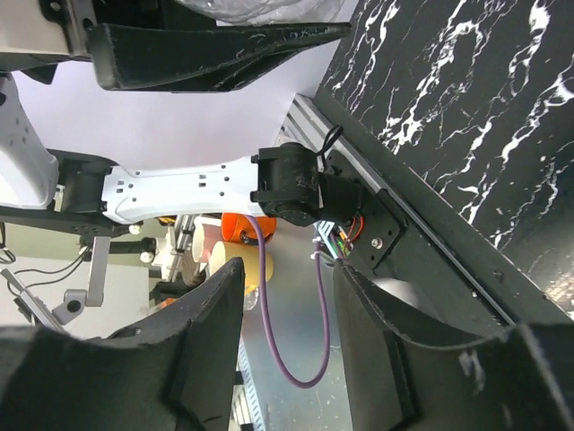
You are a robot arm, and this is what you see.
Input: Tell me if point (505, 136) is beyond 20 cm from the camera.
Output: yes
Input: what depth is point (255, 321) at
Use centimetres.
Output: 71.1 cm
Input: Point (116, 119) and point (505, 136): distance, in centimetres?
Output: 58.6 cm
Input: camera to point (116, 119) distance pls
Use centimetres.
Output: 60.7 cm
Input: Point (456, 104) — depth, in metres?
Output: 0.371 m
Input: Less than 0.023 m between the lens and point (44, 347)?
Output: no
